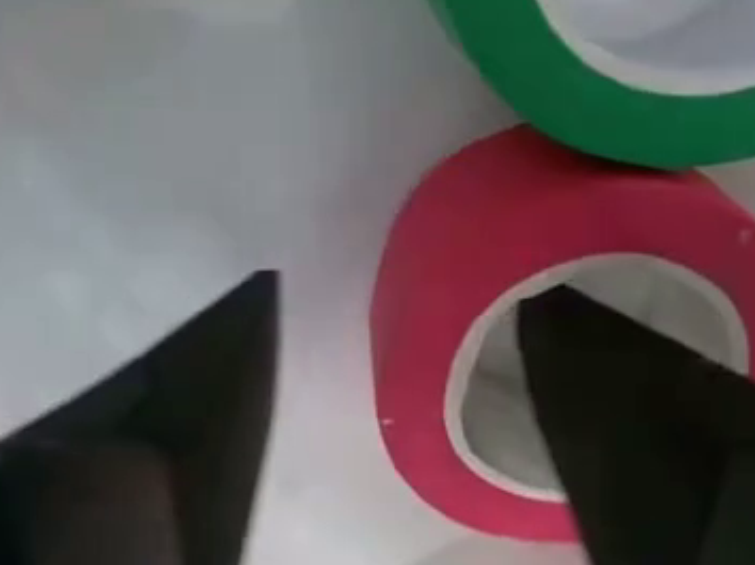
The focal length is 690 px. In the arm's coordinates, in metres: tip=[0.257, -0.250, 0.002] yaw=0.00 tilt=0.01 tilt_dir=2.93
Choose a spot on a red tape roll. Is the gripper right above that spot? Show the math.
Red tape roll: at (525, 216)
Spot straight below the gripper: (406, 302)
Offset right in the picture: about 0.012 m
Offset up in the picture: about 0.023 m
Picture right, in the arm's axes = (cos(yaw), sin(yaw)) = (cos(0.00), sin(0.00)) = (1.000, 0.000)
Picture up, in the arm's axes = (-sin(yaw), cos(yaw)) = (0.000, 1.000)
Move = offset right * picture right + offset up * picture up = 0.012 * (1.000, 0.000) + 0.023 * (0.000, 1.000) = (0.012, 0.023) m
New position = tip + move = (0.257, -0.250) + (0.012, 0.023) = (0.269, -0.227) m
Distance to move = sqrt(0.012^2 + 0.023^2) = 0.026 m
Lined up (within 0.02 m)? 0.026 >= 0.02, so no
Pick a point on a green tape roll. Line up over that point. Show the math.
Green tape roll: at (696, 71)
Spot straight below the gripper: (406, 302)
Offset right in the picture: about 0.032 m
Offset up in the picture: about 0.040 m
Picture right, in the arm's axes = (cos(yaw), sin(yaw)) = (cos(0.00), sin(0.00)) = (1.000, 0.000)
Picture up, in the arm's axes = (-sin(yaw), cos(yaw)) = (0.000, 1.000)
Move = offset right * picture right + offset up * picture up = 0.032 * (1.000, 0.000) + 0.040 * (0.000, 1.000) = (0.032, 0.040) m
New position = tip + move = (0.257, -0.250) + (0.032, 0.040) = (0.289, -0.210) m
Distance to move = sqrt(0.032^2 + 0.040^2) = 0.051 m
Lined up before moving (within 0.02 m)? 0.051 >= 0.02, so no
